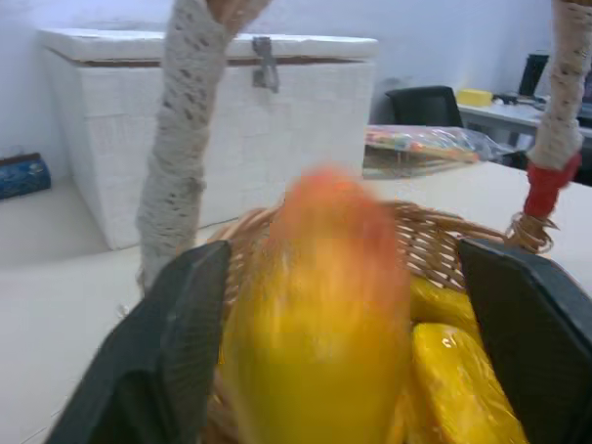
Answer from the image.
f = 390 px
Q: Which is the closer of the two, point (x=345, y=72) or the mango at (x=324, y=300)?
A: mango at (x=324, y=300)
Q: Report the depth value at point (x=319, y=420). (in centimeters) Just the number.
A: 9.6
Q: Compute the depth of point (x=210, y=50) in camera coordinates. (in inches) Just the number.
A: 4.0
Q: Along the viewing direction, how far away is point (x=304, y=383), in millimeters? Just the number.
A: 96
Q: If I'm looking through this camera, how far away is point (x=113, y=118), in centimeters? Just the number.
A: 30.8
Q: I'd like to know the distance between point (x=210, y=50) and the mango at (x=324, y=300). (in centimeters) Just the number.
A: 7.3
